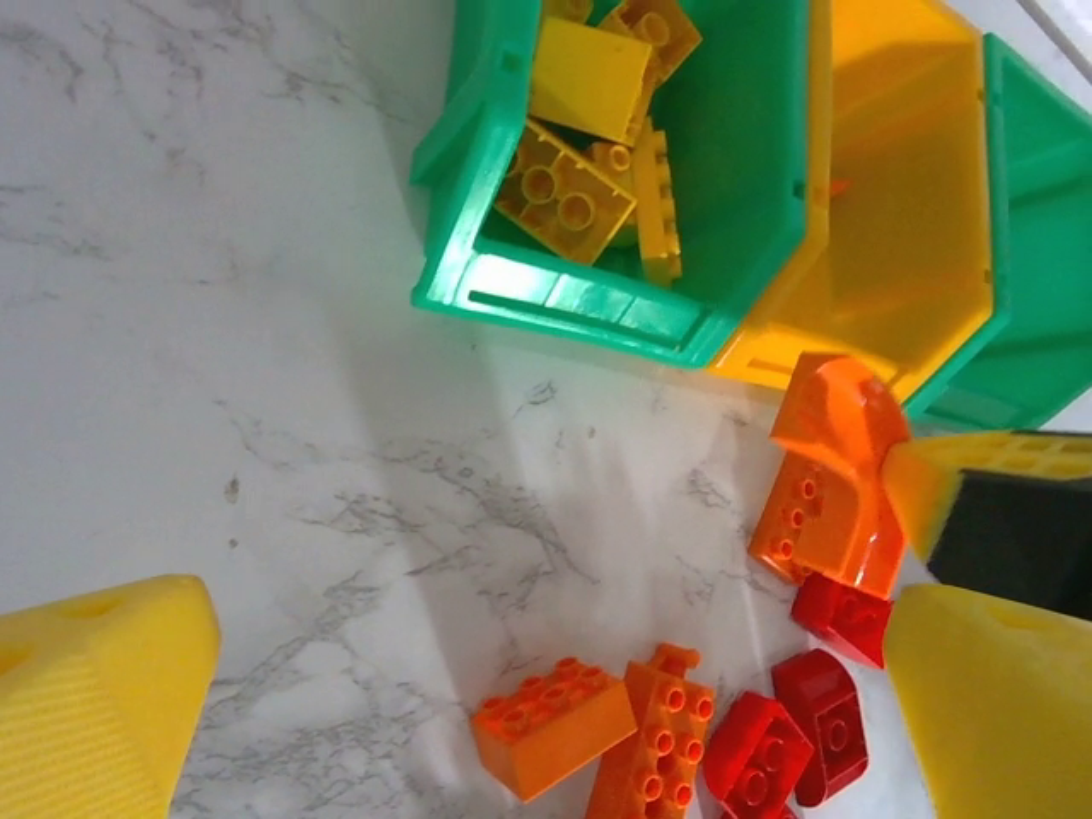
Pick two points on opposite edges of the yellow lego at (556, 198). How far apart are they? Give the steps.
Real size ≈ 3.3 cm
Opposite edges: (532, 234), (586, 157)
Apparent size = √((586 − 532)² + (234 − 157)²) = 94 px
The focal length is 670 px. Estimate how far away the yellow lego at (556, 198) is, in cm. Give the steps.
Distance = focal length × real size ÷ apparent size = 670 × 3.3 ÷ 94 = 23.5 cm
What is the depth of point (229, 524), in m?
0.204
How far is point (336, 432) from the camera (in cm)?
22.3
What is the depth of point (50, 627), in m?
0.076
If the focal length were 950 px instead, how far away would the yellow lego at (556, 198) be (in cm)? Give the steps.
Distance = focal length × real size ÷ apparent size = 950 × 3.3 ÷ 94 = 33.4 cm
